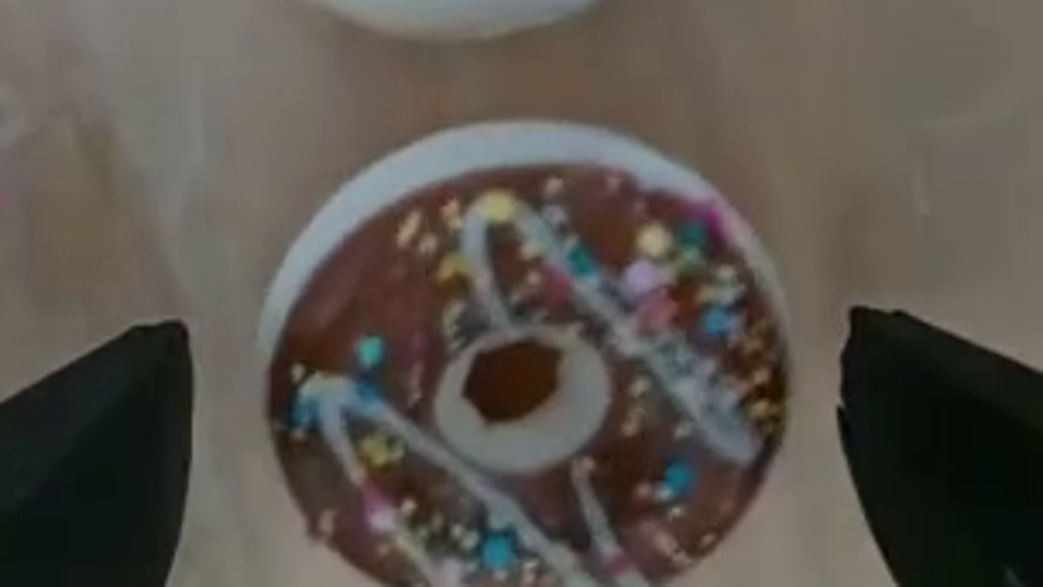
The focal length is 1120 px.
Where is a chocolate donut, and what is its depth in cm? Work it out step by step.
Pixel: (526, 372)
Edges: (269, 372), (787, 372)
Size in the image = 787 - 269 = 518 px
Physical size ≈ 4.4 cm
Depth = focal length * physical size / size in the image = 1120 * 4.4 / 518 = 9.5 cm
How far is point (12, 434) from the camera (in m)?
0.078
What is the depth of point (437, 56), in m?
0.105
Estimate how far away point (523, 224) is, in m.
0.090
